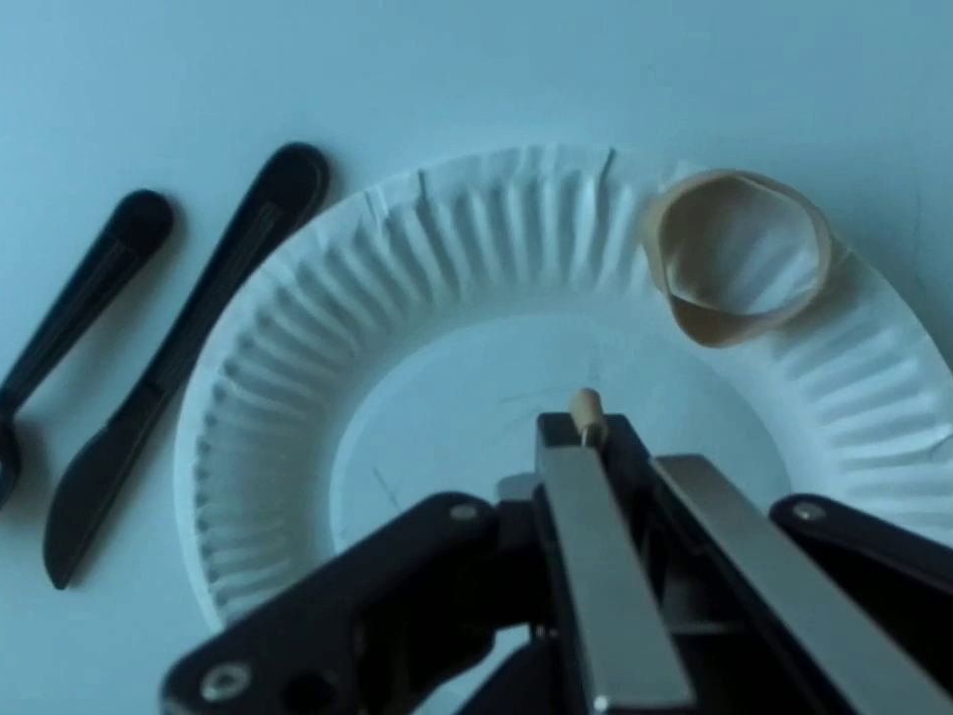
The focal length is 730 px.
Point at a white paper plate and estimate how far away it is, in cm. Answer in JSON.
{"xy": [456, 301], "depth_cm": 20.6}
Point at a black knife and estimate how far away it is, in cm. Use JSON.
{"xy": [279, 205], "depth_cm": 20.4}
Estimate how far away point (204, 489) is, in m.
0.225
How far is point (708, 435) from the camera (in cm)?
20.6
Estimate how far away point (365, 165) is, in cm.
20.0
